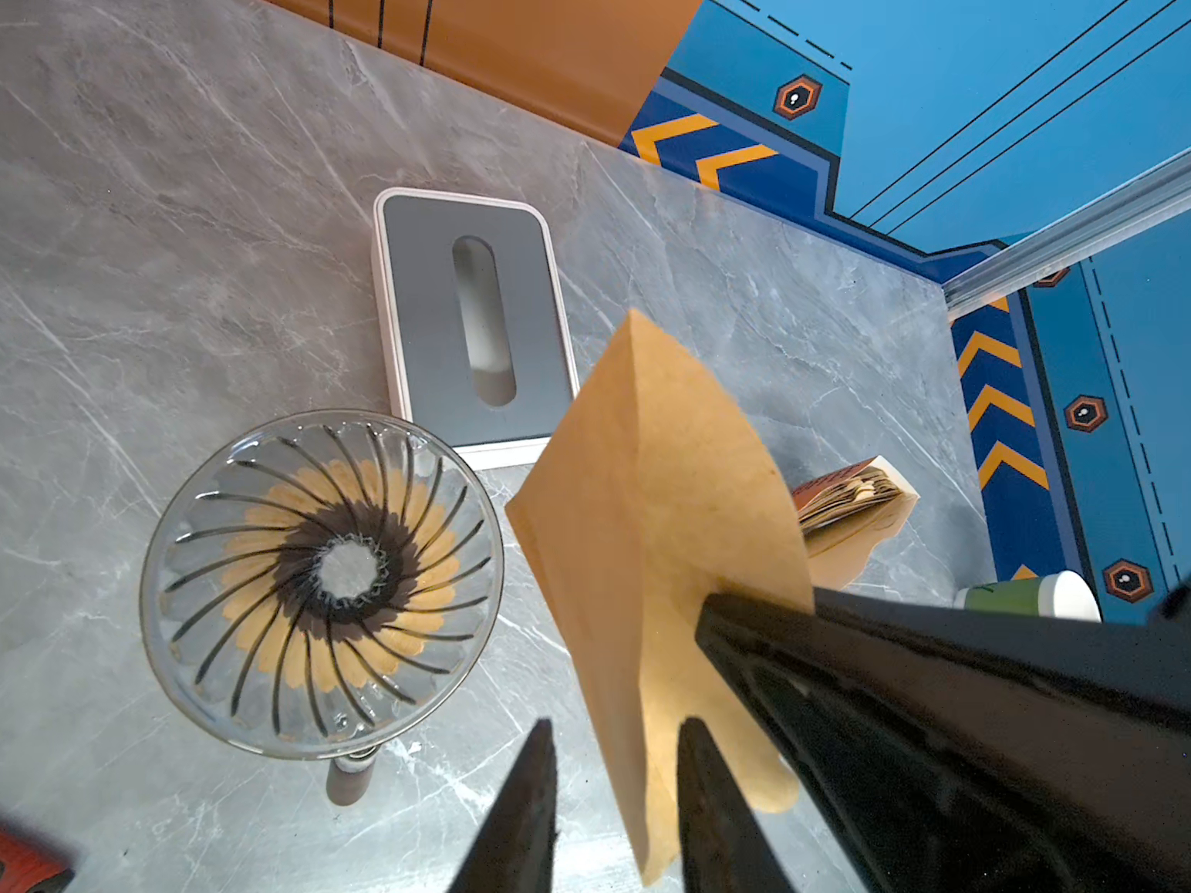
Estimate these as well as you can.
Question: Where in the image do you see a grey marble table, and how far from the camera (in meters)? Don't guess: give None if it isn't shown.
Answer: x=99, y=240, 0.322 m

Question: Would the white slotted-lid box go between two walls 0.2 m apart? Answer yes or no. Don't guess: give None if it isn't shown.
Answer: Yes

